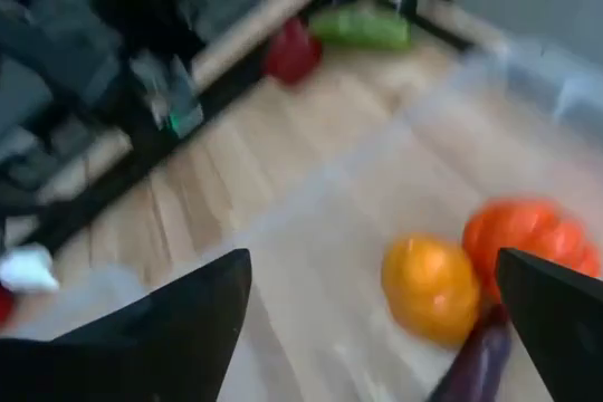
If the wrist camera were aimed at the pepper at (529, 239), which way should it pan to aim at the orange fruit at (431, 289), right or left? left
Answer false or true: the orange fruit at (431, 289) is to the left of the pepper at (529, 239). true
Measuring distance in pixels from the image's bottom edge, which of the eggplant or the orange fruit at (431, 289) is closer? the eggplant
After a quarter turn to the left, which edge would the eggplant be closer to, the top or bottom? top
